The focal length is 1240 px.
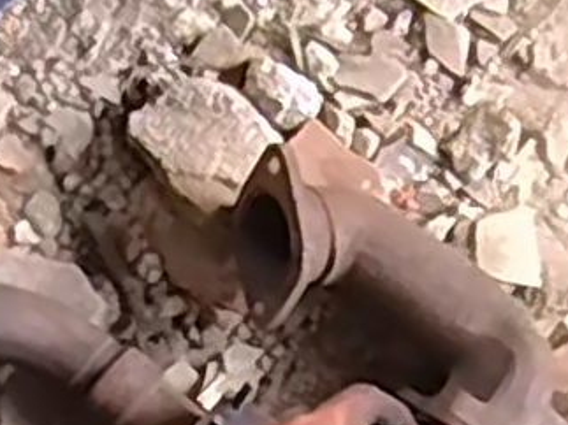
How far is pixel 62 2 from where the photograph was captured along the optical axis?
83.8 cm

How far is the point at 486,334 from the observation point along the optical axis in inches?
28.06

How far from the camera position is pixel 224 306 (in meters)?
0.786

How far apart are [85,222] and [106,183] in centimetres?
2.9

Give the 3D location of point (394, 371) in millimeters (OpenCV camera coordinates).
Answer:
(69, 99, 772)

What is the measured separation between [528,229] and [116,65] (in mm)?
291

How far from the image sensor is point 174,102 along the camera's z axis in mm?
799

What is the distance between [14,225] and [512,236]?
0.318m

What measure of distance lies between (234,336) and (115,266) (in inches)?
3.45

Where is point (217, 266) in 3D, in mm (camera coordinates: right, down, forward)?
(-42, 34, 779)

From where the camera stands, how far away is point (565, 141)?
32.39 inches

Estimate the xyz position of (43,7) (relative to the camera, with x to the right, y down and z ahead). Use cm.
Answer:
(-16.2, -13.8, 83.8)

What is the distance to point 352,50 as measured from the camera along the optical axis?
32.81 inches

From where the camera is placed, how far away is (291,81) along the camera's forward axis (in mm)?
808

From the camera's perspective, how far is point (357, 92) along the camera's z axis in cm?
82.1

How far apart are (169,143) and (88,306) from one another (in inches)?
4.48

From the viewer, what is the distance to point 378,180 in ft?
2.623

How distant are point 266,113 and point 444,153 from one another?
120 mm
